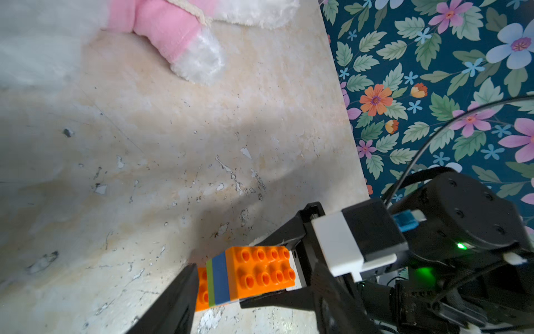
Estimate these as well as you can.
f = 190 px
Question: pointing line of jaws within 2cm of the block seen at (217, 276)
(Y/N)
Answer: N

Question: Estimate depth: the orange brick seen at (260, 272). (in cm) Roughly is fine. Number only.
Answer: 13

Question: Report the distance the block seen at (217, 276) lies ahead of the fingertips along the gripper's heading. (in cm) Roughly is fine. Number only.
Answer: 2

